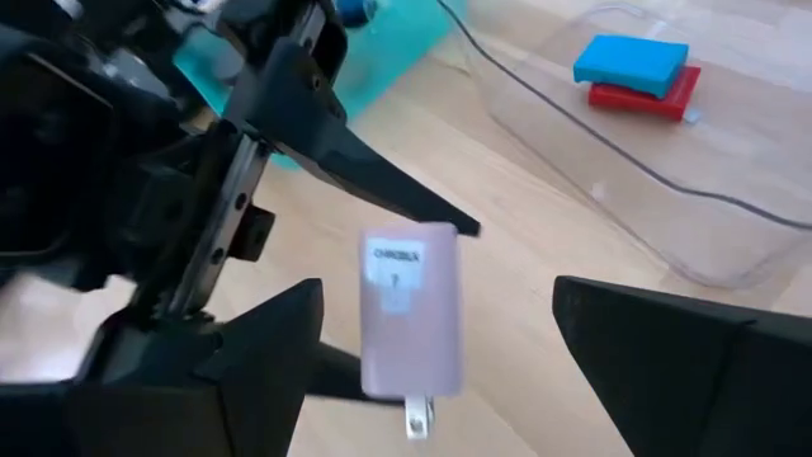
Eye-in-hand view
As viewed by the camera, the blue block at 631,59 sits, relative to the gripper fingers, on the right.
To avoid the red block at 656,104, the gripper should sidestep left.
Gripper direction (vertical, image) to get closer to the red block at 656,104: up.
